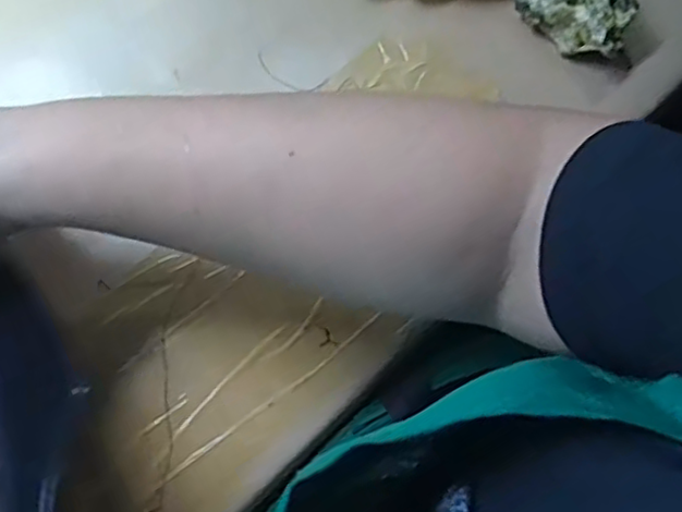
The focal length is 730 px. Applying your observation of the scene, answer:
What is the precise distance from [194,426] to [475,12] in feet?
0.888

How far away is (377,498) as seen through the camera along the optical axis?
0.225 metres

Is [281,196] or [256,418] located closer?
[281,196]

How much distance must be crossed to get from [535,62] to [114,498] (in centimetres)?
31.5

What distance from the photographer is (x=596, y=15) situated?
1.284ft

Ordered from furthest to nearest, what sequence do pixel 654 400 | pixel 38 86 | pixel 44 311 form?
pixel 38 86, pixel 44 311, pixel 654 400

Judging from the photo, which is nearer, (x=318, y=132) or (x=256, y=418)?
(x=318, y=132)

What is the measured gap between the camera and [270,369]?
0.351m

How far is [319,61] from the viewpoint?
1.315 feet

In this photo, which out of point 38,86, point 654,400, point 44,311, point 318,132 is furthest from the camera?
point 38,86

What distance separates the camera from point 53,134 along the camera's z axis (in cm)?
25.0

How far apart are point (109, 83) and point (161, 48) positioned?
3.4cm

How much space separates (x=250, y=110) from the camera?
0.837 feet

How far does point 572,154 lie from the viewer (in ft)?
0.781

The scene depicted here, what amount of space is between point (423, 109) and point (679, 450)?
0.135 meters

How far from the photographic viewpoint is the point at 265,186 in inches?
9.74

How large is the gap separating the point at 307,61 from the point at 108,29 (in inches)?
4.30

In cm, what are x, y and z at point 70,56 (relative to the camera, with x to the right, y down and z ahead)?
(-14.4, -10.7, 37.9)

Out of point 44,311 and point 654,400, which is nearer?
point 654,400

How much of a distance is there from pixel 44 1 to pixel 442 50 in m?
0.219

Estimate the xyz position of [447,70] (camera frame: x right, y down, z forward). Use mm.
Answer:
(58, -103, 409)

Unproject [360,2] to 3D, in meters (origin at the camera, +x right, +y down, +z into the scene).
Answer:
(0.010, -0.142, 0.409)

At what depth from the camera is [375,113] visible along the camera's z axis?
0.826 feet
